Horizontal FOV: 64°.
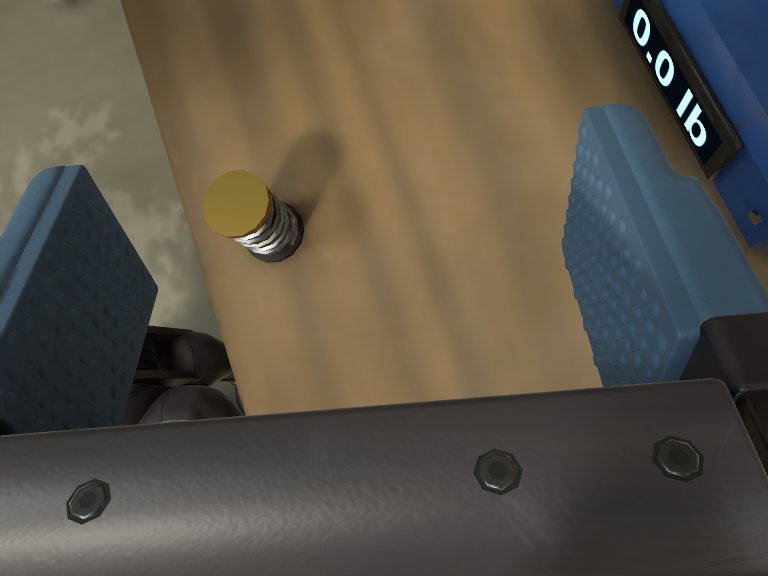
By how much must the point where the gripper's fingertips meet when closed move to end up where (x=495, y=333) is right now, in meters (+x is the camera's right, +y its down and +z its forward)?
(0.075, 0.044, 0.235)

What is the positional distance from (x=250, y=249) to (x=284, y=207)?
34mm

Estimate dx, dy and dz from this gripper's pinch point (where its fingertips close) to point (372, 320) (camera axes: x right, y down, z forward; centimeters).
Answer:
(0.2, 3.7, 25.1)

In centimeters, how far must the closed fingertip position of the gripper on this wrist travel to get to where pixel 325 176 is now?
28.3

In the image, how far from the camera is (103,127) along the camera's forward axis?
1.541 m

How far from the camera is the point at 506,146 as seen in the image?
38.5 centimetres

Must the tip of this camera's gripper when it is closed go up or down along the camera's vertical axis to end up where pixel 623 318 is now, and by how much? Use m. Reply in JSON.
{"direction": "down", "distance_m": 0.022}

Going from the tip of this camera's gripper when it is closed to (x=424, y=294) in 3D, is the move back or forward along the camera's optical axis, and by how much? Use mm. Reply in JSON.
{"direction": "forward", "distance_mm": 248}

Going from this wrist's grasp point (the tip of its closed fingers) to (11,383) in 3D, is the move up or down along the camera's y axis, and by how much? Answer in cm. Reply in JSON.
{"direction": "down", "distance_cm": 3.1}

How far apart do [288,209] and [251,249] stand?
3.5 cm

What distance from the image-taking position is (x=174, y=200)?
1.461 metres

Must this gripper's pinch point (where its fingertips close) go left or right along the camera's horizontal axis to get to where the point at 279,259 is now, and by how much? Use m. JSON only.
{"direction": "left", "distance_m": 0.059}

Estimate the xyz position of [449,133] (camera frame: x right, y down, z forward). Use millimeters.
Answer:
(42, -99, 395)

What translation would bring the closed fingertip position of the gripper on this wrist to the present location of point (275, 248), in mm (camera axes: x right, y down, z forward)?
(-60, -8, 259)

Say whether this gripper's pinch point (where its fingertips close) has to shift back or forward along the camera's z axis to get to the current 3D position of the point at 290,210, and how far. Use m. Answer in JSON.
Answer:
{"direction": "forward", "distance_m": 0.269}

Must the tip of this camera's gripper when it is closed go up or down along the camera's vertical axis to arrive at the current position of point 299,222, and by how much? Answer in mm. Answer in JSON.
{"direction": "up", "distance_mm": 26}

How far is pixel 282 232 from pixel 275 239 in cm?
2.4

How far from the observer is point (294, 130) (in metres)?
0.417

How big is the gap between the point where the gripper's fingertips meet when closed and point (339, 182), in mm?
279

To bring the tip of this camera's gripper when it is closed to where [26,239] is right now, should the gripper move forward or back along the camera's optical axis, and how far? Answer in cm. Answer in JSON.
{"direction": "back", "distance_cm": 2.5}
